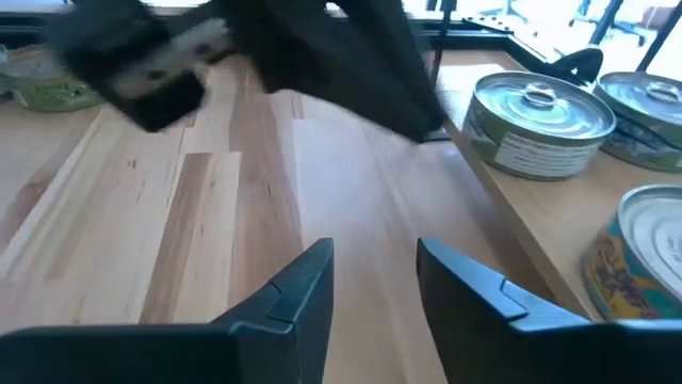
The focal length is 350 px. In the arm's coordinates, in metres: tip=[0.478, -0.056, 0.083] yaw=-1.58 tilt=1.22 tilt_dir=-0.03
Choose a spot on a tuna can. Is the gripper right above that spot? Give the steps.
Tuna can: at (643, 95)
Where the gripper would land: (358, 372)
Offset right in the picture ~ 0.195 m
Offset up in the picture ~ 0.155 m
Picture right, in the arm's axes = (cos(yaw), sin(yaw)) = (cos(-1.58), sin(-1.58)) = (-0.009, -1.000)
Picture up, in the arm's axes = (-sin(yaw), cos(yaw)) = (1.000, -0.009)
Move = offset right * picture right + offset up * picture up = 0.195 * (-0.009, -1.000) + 0.155 * (1.000, -0.009) = (0.153, -0.196) m
New position = tip + move = (0.478, -0.056) + (0.153, -0.196) = (0.631, -0.252) m
Distance to move = sqrt(0.153**2 + (-0.196)**2) = 0.249 m
Lined up (within 0.02 m)? 0.249 >= 0.02, so no
